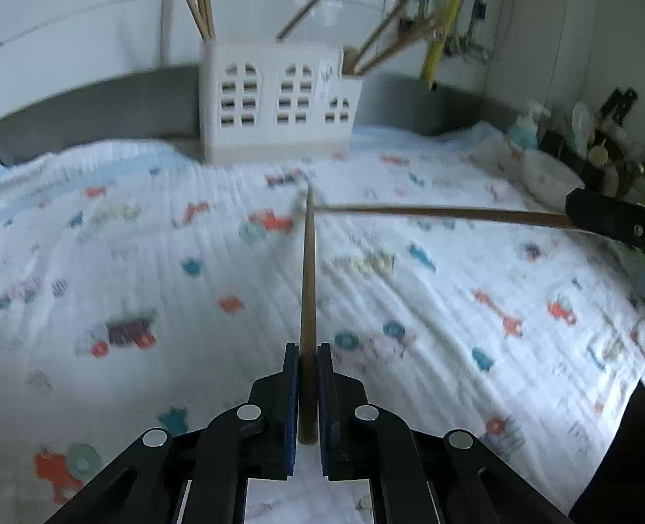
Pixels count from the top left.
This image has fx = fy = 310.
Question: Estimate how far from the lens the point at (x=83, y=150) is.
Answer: 10.5 inches

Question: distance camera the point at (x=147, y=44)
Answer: 10.3 inches

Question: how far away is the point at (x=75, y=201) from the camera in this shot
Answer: 9.4 inches

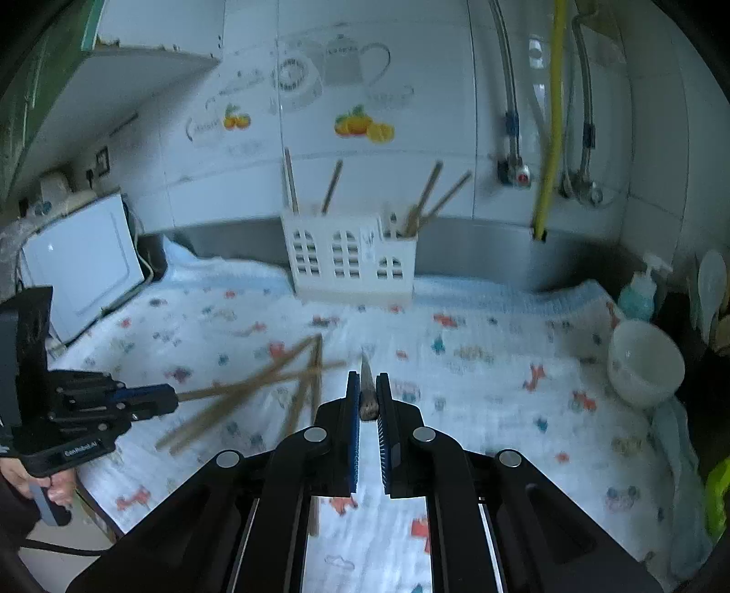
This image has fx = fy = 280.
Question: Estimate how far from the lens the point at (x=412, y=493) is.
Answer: 2.6 inches

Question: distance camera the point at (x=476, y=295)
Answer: 17.3 inches

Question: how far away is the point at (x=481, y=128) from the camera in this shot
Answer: 13.8 inches

